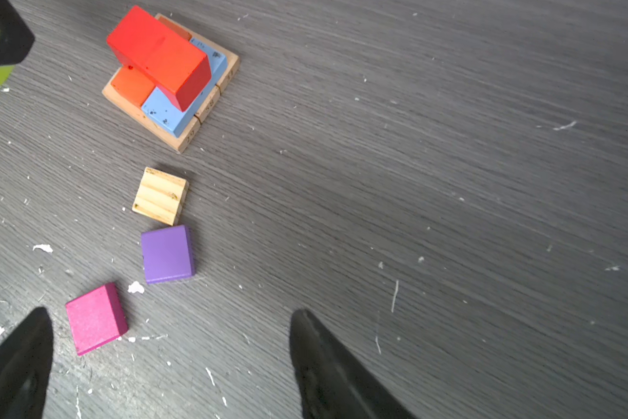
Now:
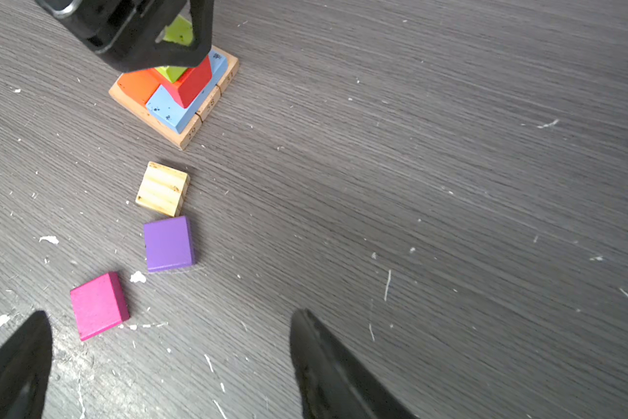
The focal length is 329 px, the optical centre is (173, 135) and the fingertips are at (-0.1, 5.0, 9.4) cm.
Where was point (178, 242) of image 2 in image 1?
[177, 252]
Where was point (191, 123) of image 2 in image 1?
[190, 126]
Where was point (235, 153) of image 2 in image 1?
[236, 157]
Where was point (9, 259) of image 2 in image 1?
[2, 269]
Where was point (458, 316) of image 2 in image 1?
[468, 328]
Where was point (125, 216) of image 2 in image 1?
[122, 224]
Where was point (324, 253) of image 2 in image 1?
[330, 263]
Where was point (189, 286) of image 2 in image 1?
[189, 296]
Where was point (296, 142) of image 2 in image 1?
[299, 145]
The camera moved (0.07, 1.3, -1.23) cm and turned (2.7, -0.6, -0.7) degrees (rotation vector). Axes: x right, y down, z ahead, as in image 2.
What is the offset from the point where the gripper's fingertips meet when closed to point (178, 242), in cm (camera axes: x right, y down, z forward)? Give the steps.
In image 1: (177, 252)
Lens distortion: small
With the camera's turn undone = (177, 252) rotated by (-2.7, 0.6, 0.7) degrees = (179, 270)
Parallax in y = 270 − 242 = 28 px
Pixels from centre = 270 − 135 = 135 px
Depth = (focal length × move down − pixels from centre × move ahead) ÷ parallax = (329 × 1.3 − 135 × (-1.23)) ÷ 28 = (427.7 − (-166.05)) ÷ 28 = 593.75 ÷ 28 = 21.2 cm
Right of the camera ≈ 0.3 cm
Down from the camera ≈ 6.4 cm
Offset = (right, down, depth) − fingertips = (0.3, 6.4, 21.2) − (-0.1, 5.0, 9.4) = (0.4, 1.4, 11.8) cm
Between the fingers? no
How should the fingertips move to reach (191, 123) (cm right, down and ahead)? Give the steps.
In image 1: (190, 126)
Lens distortion: small
With the camera's turn undone = (190, 126) rotated by (-2.7, 0.6, 0.7) degrees = (193, 142)
Parallax in y = 142 − 123 = 19 px
Pixels from centre = 142 − 135 = 7 px
Depth = (focal length × move down − pixels from centre × move ahead) ÷ parallax = (329 × 1.3 − 7 × (-1.23)) ÷ 19 = (427.7 − (-8.61)) ÷ 19 = 436.31 ÷ 19 = 23.0 cm
Right of the camera = (x − centre x) × depth ÷ focal length = (191 − 173) × 23.0 ÷ 329 = 1.3 cm
Down from the camera = (y − centre y) × depth ÷ focal length = (123 − 135) × 23.0 ÷ 329 = -0.8 cm
Offset = (right, down, depth) − fingertips = (1.3, -0.8, 23.0) − (-0.1, 5.0, 9.4) = (1.4, -5.8, 13.6) cm
Between the fingers? no
